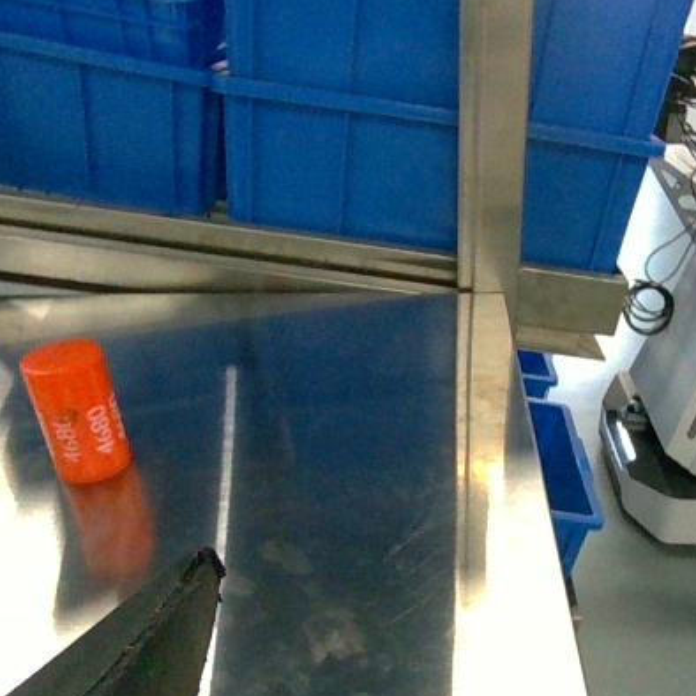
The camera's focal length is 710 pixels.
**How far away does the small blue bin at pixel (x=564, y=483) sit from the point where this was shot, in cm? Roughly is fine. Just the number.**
120

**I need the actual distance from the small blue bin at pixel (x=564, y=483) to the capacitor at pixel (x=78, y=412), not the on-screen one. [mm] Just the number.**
893

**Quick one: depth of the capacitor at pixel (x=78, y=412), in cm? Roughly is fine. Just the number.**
43

